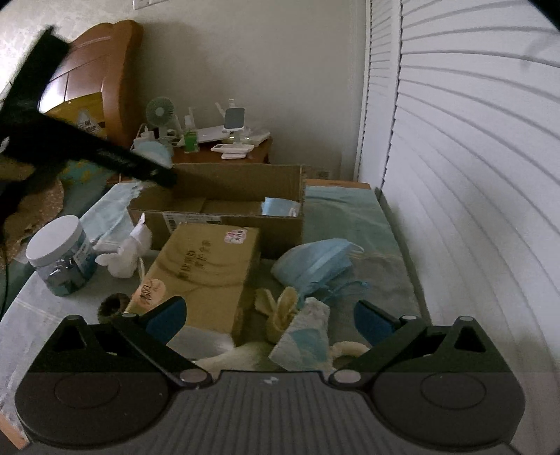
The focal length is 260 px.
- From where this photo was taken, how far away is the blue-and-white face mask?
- about 0.264 metres
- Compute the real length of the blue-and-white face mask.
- about 0.080 metres
